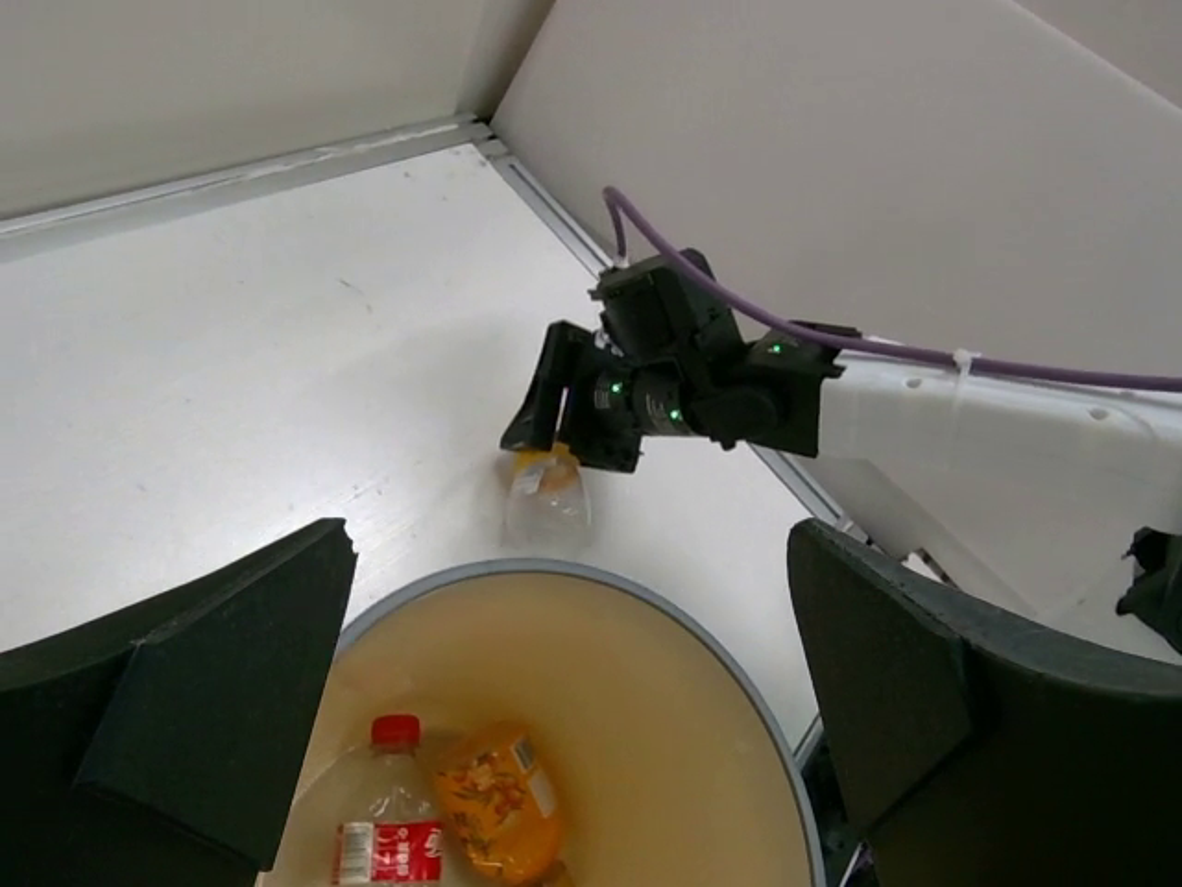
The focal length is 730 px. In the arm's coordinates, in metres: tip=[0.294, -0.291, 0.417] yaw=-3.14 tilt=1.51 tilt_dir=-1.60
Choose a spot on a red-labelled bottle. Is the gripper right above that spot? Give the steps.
Red-labelled bottle: pixel (379, 823)
Spot straight below the gripper: (325, 803)
Gap right in the picture ≈ 0.029 m
Gap up in the picture ≈ -0.011 m
Picture right, in the arm's axes = (cos(yaw), sin(yaw)) = (cos(-3.14), sin(-3.14)) = (-1.000, -0.002)
Picture up, in the arm's axes = (-sin(yaw), cos(yaw)) = (0.002, -1.000)
Move = gap right · picture right + gap up · picture up = 0.029 · (-1.000, -0.002) + (-0.011) · (0.002, -1.000) = (-0.029, 0.011) m
New position = tip + move = (0.294, -0.291) + (-0.029, 0.011) = (0.265, -0.280) m
Length of the move = √((-0.029)² + 0.011²) = 0.031 m
Lined up (within 0.02 m)? 0.031 ≥ 0.02, so no
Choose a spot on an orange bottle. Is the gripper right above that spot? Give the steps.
Orange bottle: pixel (495, 814)
Spot straight below the gripper: (325, 803)
Gap right in the picture ≈ 0.099 m
Gap up in the picture ≈ 0.000 m
Picture right, in the arm's axes = (cos(yaw), sin(yaw)) = (cos(-3.14), sin(-3.14)) = (-1.000, -0.002)
Picture up, in the arm's axes = (-sin(yaw), cos(yaw)) = (0.002, -1.000)
Move = gap right · picture right + gap up · picture up = 0.099 · (-1.000, -0.002) + 0.000 · (0.002, -1.000) = (-0.099, 0.000) m
New position = tip + move = (0.294, -0.291) + (-0.099, 0.000) = (0.195, -0.291) m
Length of the move = √((-0.099)² + 0.000²) = 0.099 m
Lined up (within 0.02 m)? 0.099 ≥ 0.02, so no
